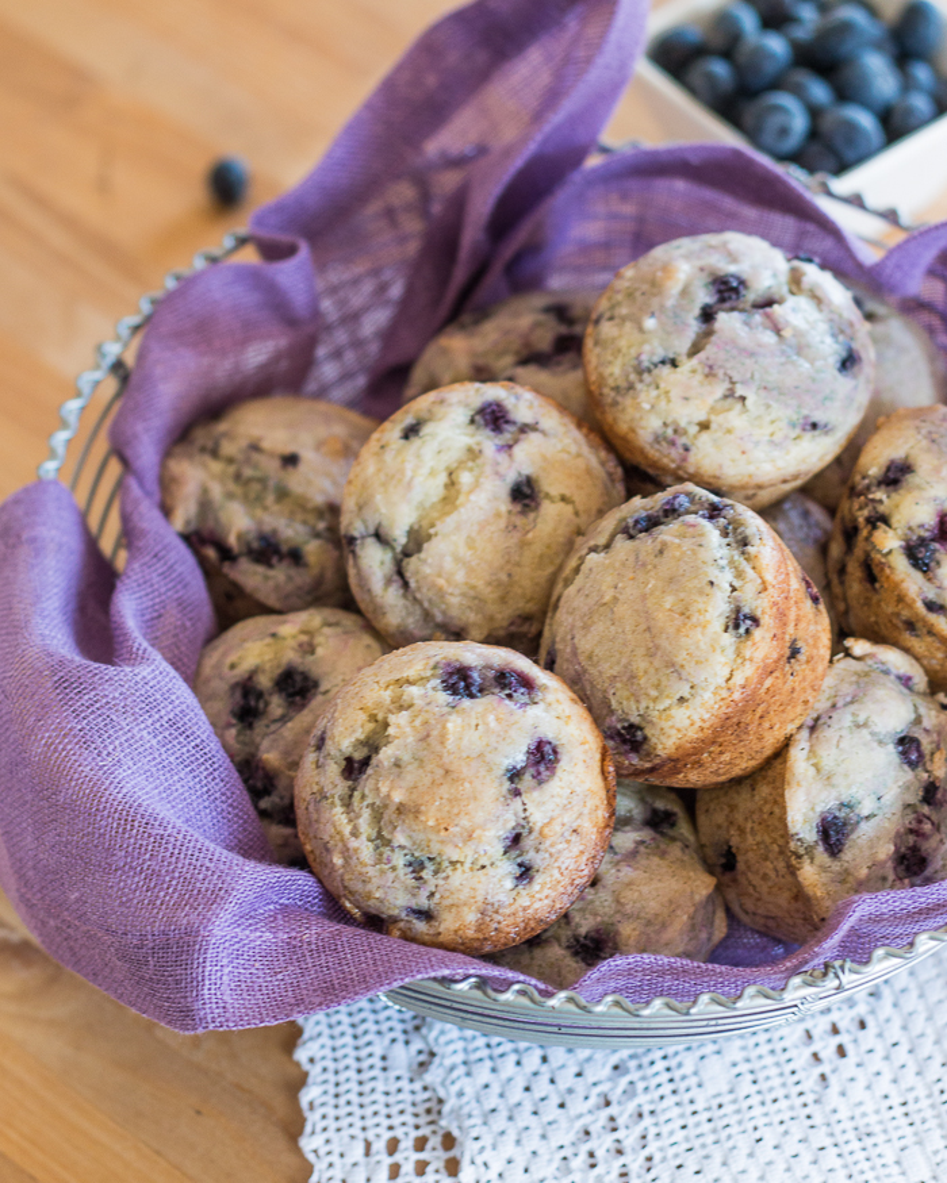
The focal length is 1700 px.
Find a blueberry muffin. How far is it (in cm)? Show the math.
Position in the image: (456, 797)
Endpoints: (296, 778), (613, 815)
Span in the image = √((613 − 296)² + (815 − 778)²) = 319 px
Actual span ≈ 6.9 cm
Depth = focal length × actual span ÷ span in the image = 1700 × 6.9 ÷ 319 = 36.8 cm
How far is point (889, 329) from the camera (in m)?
0.461
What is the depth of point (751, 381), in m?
0.407
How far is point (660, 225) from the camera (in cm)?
50.5
